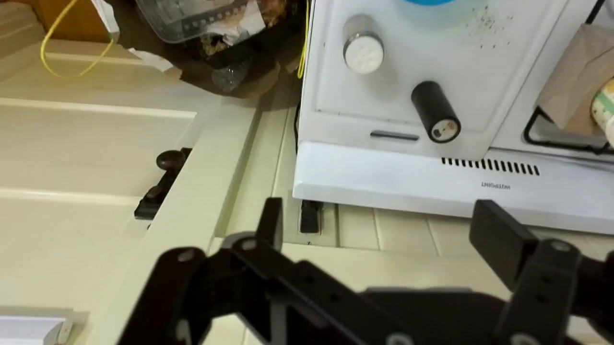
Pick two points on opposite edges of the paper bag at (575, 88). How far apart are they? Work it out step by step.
Physical span ≈ 13.2 cm
Endpoints: (567, 131), (587, 25)
Span in pixels = √((587 − 567)² + (131 − 25)²) = 108 px
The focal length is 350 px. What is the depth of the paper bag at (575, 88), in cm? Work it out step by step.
Depth = focal length × physical span ÷ span in pixels = 350 × 13.2 ÷ 108 = 42.8 cm
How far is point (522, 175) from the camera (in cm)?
56.6
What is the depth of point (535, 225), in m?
0.561
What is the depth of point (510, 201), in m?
0.533
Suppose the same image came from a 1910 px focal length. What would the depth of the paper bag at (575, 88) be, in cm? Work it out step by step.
Depth = focal length × physical span ÷ span in pixels = 1910 × 13.2 ÷ 108 = 233.4 cm
